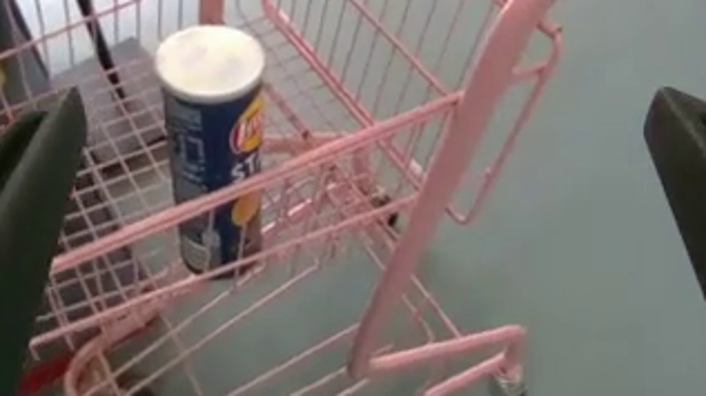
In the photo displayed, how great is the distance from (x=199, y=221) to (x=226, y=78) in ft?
0.441

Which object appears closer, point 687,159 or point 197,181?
point 687,159

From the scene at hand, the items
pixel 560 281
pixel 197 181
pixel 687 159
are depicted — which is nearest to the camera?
pixel 687 159

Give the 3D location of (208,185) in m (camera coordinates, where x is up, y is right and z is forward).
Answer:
(0.008, -0.100, 0.497)

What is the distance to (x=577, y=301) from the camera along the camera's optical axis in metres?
1.290

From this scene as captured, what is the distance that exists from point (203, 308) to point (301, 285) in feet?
0.540

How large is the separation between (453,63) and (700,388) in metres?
0.764

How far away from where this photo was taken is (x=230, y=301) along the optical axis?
1.196 metres

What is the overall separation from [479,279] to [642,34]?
2.455 ft

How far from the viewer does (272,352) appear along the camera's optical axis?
3.825ft

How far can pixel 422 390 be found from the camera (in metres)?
1.059

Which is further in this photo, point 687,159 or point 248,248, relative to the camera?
point 248,248

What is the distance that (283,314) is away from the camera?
3.927ft

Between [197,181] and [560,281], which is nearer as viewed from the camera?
[197,181]

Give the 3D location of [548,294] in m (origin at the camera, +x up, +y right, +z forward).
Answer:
(-0.163, 0.328, 1.292)

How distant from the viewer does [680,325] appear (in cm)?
127.3

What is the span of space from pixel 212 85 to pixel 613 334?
39.72 inches

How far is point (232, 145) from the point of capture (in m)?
0.475

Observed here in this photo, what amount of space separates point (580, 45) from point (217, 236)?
1.284 meters

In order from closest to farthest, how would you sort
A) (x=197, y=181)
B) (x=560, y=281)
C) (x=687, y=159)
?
(x=687, y=159)
(x=197, y=181)
(x=560, y=281)

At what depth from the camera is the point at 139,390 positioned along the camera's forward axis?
43.52 inches

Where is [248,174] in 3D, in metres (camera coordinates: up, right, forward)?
(0.016, -0.074, 0.512)

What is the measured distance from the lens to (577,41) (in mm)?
1627
